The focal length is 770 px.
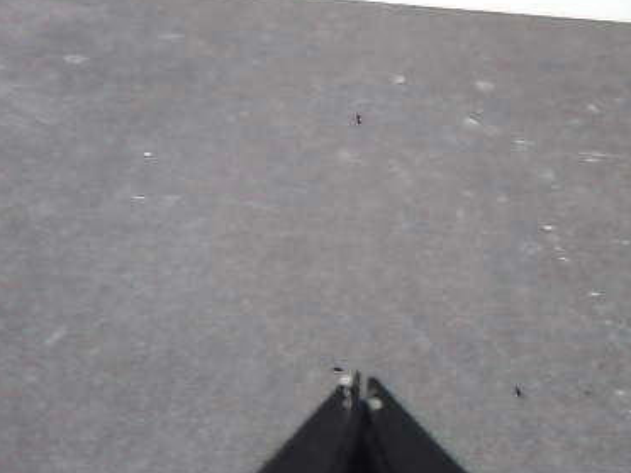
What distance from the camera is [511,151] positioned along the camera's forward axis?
475 millimetres

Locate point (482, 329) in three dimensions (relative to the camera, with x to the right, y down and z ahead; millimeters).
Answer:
(72, 40, 327)

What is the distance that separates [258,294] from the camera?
1.117 feet

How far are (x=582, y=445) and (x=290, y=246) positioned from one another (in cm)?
16.3

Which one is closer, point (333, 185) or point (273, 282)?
point (273, 282)

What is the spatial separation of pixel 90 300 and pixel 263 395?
0.092 meters

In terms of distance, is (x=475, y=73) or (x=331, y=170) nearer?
(x=331, y=170)

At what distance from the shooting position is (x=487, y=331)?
0.326 meters

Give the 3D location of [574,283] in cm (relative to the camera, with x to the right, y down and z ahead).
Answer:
(12.3, 2.3, 36.0)

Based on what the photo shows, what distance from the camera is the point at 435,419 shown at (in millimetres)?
282

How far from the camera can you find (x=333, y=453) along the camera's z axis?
0.101 metres

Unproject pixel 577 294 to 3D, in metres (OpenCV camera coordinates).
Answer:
(0.122, 0.027, 0.352)

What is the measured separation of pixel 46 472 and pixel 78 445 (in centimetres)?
1.4

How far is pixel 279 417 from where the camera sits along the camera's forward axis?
28.0cm

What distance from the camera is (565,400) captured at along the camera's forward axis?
0.293m

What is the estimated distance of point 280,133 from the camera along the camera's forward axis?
47.8 centimetres

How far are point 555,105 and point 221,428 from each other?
371mm

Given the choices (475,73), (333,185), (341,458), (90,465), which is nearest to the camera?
(341,458)

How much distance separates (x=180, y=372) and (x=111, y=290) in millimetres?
61

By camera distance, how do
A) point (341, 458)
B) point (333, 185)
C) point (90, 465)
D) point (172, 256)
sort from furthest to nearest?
point (333, 185)
point (172, 256)
point (90, 465)
point (341, 458)

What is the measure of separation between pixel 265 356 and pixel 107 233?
0.116 metres

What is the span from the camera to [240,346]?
0.312 meters
